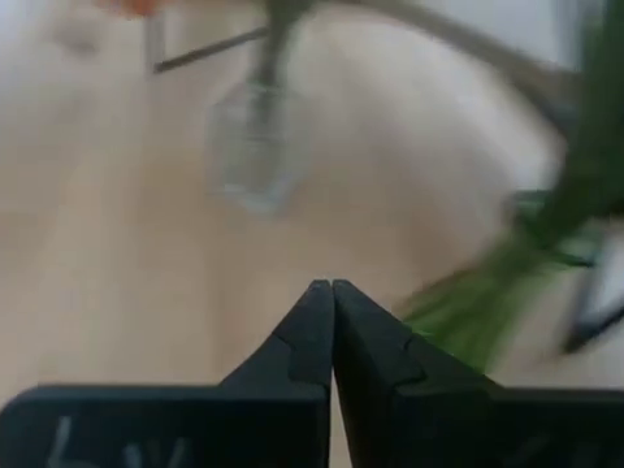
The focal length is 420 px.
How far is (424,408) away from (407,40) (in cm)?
57.2

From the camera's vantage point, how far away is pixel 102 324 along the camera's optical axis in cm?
22.1

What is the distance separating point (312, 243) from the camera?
294 millimetres

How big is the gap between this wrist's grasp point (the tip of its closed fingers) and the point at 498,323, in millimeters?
117

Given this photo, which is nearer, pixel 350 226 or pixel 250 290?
pixel 250 290

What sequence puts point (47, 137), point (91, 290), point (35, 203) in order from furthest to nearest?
point (47, 137), point (35, 203), point (91, 290)

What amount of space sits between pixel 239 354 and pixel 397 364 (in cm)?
17.8

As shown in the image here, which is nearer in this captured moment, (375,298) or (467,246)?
(375,298)

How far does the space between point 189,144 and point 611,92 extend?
0.28 metres

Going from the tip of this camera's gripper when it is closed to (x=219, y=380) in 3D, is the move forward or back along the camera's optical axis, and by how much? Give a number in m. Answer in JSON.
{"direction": "forward", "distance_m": 0.108}

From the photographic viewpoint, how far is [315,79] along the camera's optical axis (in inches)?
17.11

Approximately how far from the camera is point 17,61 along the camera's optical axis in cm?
34.6

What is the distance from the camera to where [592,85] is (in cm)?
12.6

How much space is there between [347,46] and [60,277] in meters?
0.41

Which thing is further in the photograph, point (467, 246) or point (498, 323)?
point (467, 246)

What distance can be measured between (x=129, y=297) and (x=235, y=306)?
61mm

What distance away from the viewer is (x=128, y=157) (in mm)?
304

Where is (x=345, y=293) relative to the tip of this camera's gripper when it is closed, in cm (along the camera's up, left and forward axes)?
(0.4, -0.4, -1.0)

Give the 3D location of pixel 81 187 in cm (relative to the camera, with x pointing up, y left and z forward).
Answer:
(3.1, 15.7, 27.6)

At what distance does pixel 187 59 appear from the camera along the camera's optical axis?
406 millimetres

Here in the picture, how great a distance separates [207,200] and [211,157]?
0.05 meters

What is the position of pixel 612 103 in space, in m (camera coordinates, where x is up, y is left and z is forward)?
(0.037, -0.085, 0.123)

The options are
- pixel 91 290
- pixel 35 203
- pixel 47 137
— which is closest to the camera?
pixel 91 290

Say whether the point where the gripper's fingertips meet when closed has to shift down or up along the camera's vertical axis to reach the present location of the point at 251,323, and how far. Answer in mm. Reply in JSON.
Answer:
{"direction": "down", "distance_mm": 34}

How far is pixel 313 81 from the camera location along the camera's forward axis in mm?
432

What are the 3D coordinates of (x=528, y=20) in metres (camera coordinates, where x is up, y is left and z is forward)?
(0.120, -0.121, 0.241)

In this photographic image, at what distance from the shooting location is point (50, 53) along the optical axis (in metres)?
0.36
